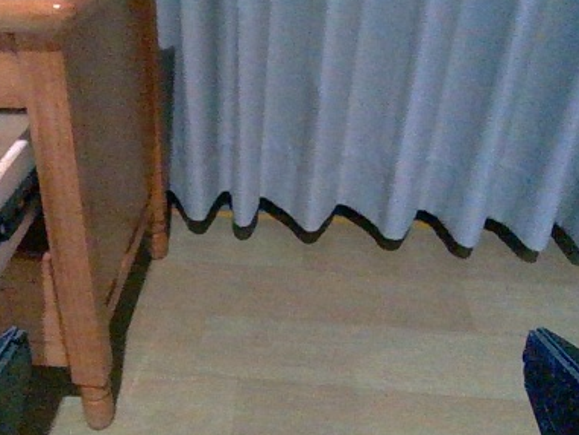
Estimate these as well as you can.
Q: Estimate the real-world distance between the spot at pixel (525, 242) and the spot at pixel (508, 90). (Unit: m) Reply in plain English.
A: Straight-line distance, the spot at pixel (525, 242) to the spot at pixel (508, 90): 0.286 m.
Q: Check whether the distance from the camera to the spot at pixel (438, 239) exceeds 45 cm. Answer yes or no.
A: Yes.
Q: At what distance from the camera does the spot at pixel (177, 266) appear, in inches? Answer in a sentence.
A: The spot at pixel (177, 266) appears at a camera distance of 39.5 in.
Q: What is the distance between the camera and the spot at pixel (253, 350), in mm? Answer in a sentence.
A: The camera sees the spot at pixel (253, 350) at a depth of 858 mm.
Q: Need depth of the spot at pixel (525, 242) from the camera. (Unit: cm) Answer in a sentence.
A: The distance from the camera to the spot at pixel (525, 242) is 109.3 cm.
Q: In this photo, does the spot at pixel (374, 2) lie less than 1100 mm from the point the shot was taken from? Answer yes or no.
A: Yes.
